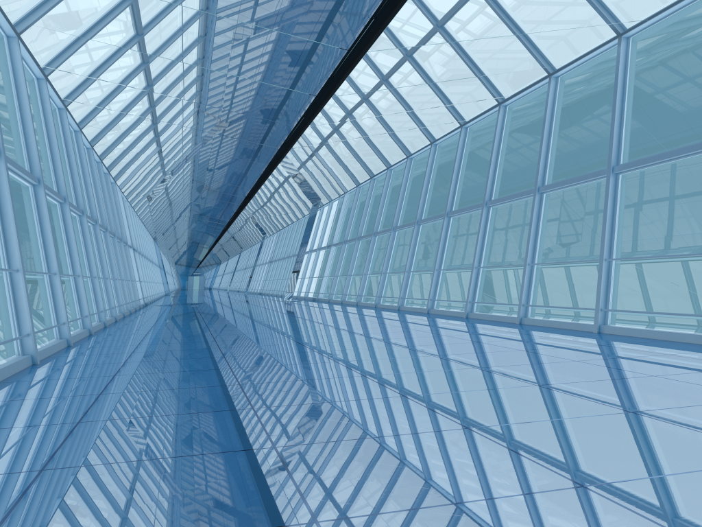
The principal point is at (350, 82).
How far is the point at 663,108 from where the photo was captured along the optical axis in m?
49.1

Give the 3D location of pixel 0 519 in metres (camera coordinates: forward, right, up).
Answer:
(1.99, -1.20, -1.49)

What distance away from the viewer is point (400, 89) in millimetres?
9869

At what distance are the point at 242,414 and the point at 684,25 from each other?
58064 mm

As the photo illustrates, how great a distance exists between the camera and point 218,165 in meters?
15.7

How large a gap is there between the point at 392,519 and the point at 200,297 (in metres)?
37.8

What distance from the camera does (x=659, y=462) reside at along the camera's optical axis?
7.86 ft

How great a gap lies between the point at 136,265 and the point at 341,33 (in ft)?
63.7

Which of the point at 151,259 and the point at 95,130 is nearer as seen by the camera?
the point at 95,130

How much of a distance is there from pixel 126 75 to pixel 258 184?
30.1 ft

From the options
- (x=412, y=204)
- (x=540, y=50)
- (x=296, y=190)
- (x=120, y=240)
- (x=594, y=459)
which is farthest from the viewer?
(x=412, y=204)

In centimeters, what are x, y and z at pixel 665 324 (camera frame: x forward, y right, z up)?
(4191, 2270, -1744)

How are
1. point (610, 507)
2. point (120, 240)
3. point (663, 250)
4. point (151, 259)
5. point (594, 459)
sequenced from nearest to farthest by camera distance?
point (610, 507), point (594, 459), point (120, 240), point (151, 259), point (663, 250)

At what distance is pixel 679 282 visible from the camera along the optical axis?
143 ft

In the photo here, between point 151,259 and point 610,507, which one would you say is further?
point 151,259

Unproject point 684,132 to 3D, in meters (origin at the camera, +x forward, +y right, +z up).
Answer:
(48.63, 27.95, -4.21)

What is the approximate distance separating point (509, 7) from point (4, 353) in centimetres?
1801

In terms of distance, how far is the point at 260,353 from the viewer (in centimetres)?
653

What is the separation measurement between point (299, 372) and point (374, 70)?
4415mm

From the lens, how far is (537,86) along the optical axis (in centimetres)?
1193

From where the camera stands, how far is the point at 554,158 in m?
42.9

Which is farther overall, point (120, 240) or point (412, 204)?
point (412, 204)

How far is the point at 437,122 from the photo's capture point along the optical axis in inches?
542
